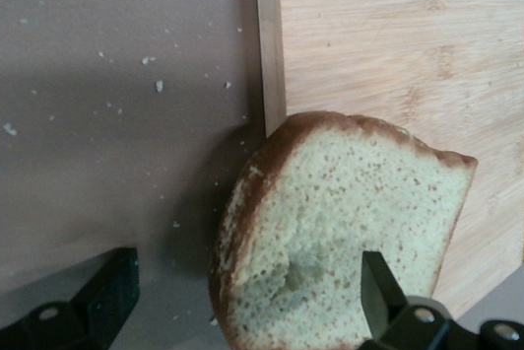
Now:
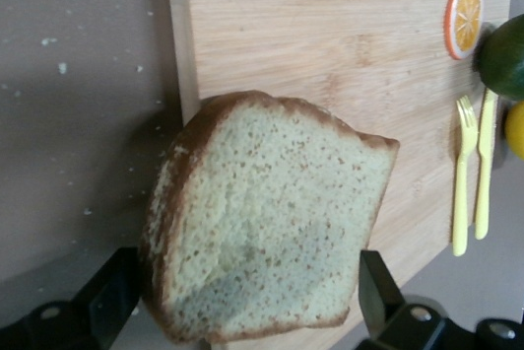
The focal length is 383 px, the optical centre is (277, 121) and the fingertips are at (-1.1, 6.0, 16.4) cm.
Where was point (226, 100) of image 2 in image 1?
[303, 123]
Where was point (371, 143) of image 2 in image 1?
[449, 162]
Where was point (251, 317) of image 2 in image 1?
[317, 338]
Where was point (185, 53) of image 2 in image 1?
[273, 70]
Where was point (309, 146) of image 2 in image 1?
[385, 168]
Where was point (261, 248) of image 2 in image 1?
[330, 270]
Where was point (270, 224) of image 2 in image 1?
[341, 246]
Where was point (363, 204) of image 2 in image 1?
[438, 225]
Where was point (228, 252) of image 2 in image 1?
[296, 272]
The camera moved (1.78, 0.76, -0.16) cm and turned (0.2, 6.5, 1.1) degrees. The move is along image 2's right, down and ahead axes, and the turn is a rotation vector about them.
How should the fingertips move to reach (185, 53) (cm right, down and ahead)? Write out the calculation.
In image 1: (273, 70)
Lens distortion: small
With the camera's turn undone = (273, 70) rotated by (-0.2, -6.5, -1.1) degrees = (228, 71)
Disparity in x = 228 - 185 = 43 px
Pixels from centre = 228 - 277 = -49 px
Depth = (focal length * move right - pixels from centre * move ahead) / disparity = (383 * 1.78 - (-49) * (-0.16)) / 43 = (681.74 - 7.84) / 43 = 673.9 / 43 = 15.7 cm
Right of the camera = (x - centre x) * depth / focal length = (185 - 277) * 15.7 / 383 = -3.8 cm
Down from the camera = (y - centre y) * depth / focal length = (53 - 121) * 15.7 / 383 = -2.8 cm
Offset = (right, down, depth) - fingertips = (-3.8, -2.8, 15.7) - (-1.1, 6.0, 16.4) = (-2.7, -8.8, -0.7) cm
If I closed now, would that point be between the fingertips? no
